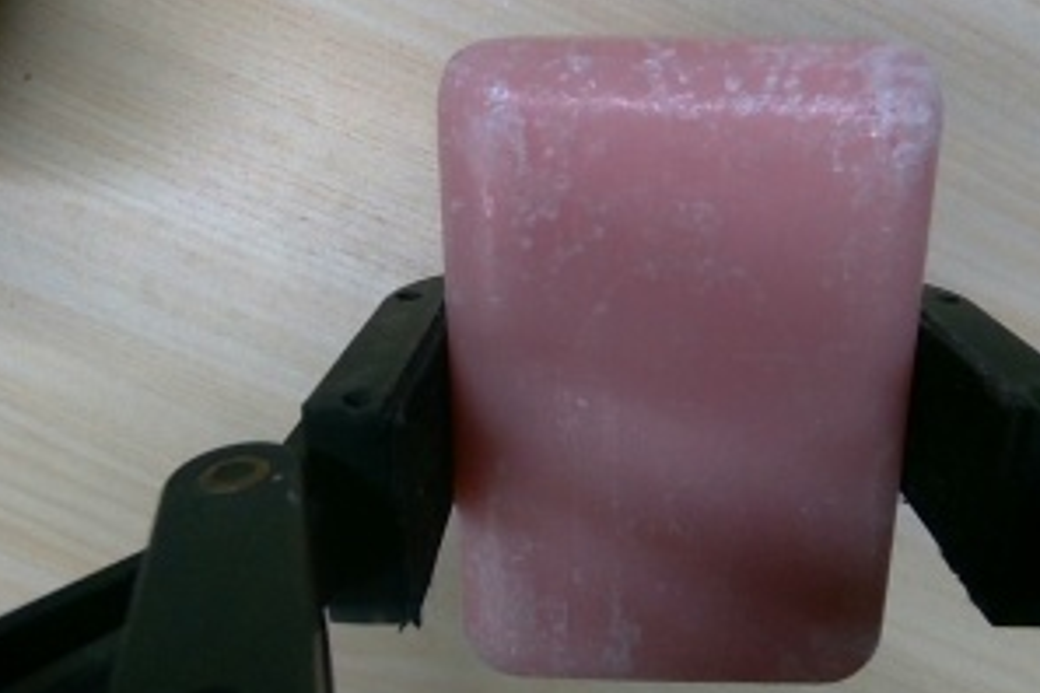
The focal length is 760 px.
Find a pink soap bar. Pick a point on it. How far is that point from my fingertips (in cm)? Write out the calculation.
Where the fingertips would meet: pixel (664, 327), depth ≈ 11.2 cm
Pink soap bar: pixel (684, 180), depth ≈ 7.4 cm
Forward = object depth − fingertip depth = 7.4 − 11.2 = -3.8 cm
Right of the fingertips ≈ -0.1 cm
Down from the fingertips ≈ -1.7 cm
Straight-line distance = √(forward² + right² + down²) = √((-3.8)² + (-0.1)² + (-1.7)²) = 4.2 cm
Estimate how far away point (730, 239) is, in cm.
7.6
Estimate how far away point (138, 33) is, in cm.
15.3
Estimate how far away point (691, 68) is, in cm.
7.3
